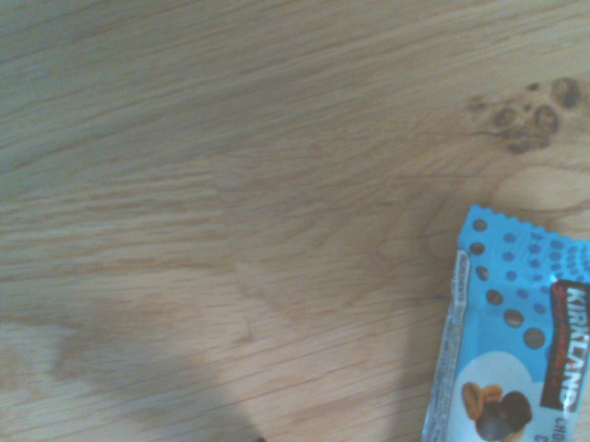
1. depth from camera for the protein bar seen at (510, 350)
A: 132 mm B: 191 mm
A
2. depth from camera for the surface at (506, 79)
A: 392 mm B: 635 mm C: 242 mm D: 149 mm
D
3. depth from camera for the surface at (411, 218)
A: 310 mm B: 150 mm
B
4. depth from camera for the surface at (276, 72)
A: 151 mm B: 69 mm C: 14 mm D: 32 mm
A
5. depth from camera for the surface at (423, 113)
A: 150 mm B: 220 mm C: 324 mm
A
